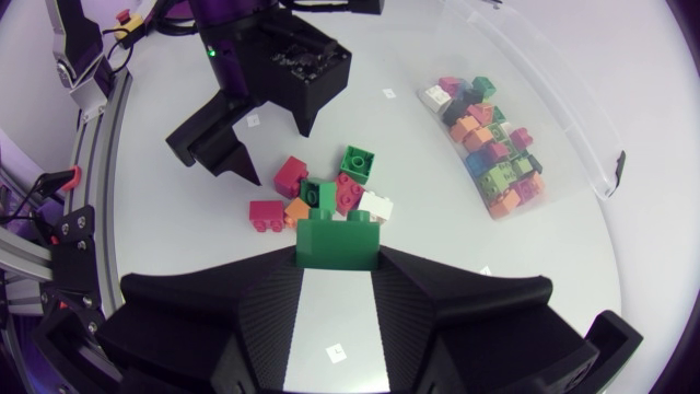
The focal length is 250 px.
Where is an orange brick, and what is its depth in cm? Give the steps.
Location: (298, 209)
Edge pixels: (287, 224), (304, 203)
Apparent span = √((304 - 287)² + (224 - 203)²) = 27 px
True span ≈ 2.5 cm
Distance from the camera = focal length × true span / apparent span = 250 × 2.5 / 27 = 23.1 cm
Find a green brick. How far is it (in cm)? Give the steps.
Location: (336, 242)
Edge pixels: (297, 238), (379, 241)
Apparent span = √((379 - 297)² + (241 - 238)²) = 82 px
True span ≈ 3.1 cm
Distance from the camera = focal length × true span / apparent span = 250 × 3.1 / 82 = 9.5 cm
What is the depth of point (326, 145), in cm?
29.5
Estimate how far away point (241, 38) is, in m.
0.115
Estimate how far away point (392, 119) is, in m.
0.327
